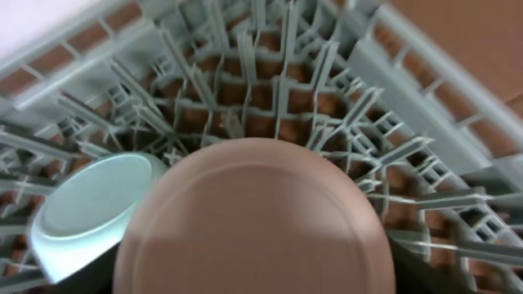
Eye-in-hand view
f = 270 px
Query: Lateral offset, tool tip to the bowl @ 86,203?
Result: Left by 4.9 inches
